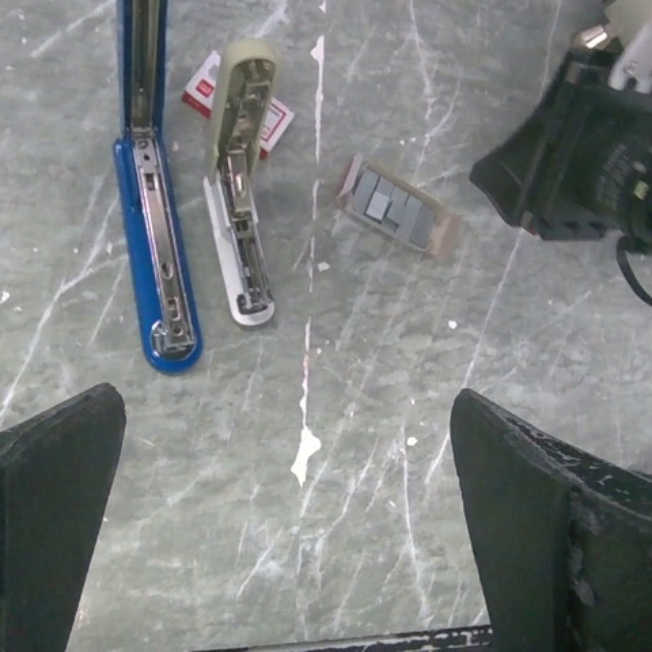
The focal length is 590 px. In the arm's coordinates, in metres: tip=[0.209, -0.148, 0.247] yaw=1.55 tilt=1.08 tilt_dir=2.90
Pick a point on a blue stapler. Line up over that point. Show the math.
Blue stapler: at (159, 270)
Where the gripper would land: (158, 408)
Gap right in the picture ≈ -0.007 m
Gap up in the picture ≈ 0.081 m
Picture right, in the arm's axes = (cos(yaw), sin(yaw)) = (cos(1.55), sin(1.55)) = (0.021, 1.000)
Picture up, in the arm's axes = (-sin(yaw), cos(yaw)) = (-1.000, 0.021)
Move = gap right * picture right + gap up * picture up = -0.007 * (0.021, 1.000) + 0.081 * (-1.000, 0.021) = (-0.081, -0.005) m
New position = tip + move = (0.209, -0.148) + (-0.081, -0.005) = (0.128, -0.153) m
Distance to move = sqrt((-0.081)^2 + (-0.005)^2) = 0.081 m
Already lined up (within 0.02 m)? 0.081 >= 0.02, so no
